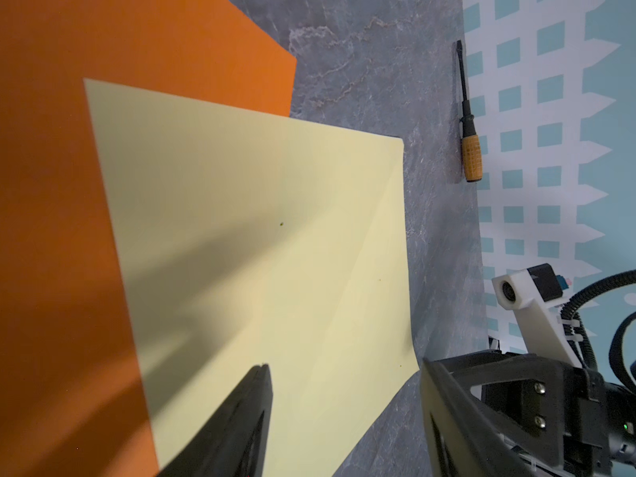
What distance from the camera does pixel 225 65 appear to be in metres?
0.108

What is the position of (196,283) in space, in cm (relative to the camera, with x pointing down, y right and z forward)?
(1.5, -4.4, 10.3)

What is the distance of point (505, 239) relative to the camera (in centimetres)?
46.7

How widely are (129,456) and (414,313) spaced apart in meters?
0.214

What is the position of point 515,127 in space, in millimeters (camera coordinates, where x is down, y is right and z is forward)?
(-168, 317, 396)

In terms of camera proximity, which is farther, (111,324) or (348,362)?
(348,362)

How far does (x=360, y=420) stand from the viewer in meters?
0.184

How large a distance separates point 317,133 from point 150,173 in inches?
3.28

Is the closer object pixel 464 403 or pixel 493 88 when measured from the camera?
pixel 464 403

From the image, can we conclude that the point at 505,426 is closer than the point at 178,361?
No

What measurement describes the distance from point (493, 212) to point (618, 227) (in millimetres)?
167

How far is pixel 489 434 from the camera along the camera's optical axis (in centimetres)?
6.1

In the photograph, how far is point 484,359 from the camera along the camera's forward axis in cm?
22.2

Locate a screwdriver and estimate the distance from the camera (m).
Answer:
(470,153), 0.323 m

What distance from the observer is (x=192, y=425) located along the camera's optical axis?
105 mm

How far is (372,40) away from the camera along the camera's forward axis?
180 millimetres

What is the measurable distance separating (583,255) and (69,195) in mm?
594

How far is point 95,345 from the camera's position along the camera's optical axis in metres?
0.084
